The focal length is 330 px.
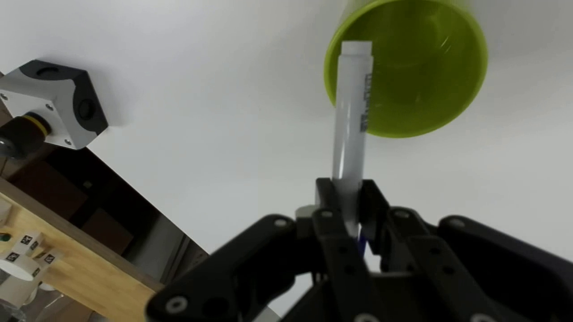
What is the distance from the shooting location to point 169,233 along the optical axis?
183.7cm

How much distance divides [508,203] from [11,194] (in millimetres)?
1022

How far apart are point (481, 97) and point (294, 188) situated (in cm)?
22.9

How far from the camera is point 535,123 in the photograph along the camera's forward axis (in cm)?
28.1

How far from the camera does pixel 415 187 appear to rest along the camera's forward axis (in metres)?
0.365

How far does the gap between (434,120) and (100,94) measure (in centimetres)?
37.7

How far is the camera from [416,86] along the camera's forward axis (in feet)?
0.800

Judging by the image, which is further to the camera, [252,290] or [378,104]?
[378,104]

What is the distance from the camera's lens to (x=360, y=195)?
0.162 metres

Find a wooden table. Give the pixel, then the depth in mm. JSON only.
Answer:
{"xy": [98, 277], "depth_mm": 1031}

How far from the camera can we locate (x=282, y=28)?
0.284 m

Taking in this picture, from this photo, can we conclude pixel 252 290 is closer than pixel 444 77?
Yes

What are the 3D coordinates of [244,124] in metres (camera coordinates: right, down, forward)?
(-0.050, -0.042, 0.370)

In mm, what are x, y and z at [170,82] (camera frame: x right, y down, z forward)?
(-127, -87, 356)

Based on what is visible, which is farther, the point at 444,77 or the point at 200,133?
the point at 200,133

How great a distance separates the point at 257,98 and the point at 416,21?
164mm

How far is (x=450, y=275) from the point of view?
0.287 feet

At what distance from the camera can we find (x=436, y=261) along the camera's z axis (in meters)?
0.093
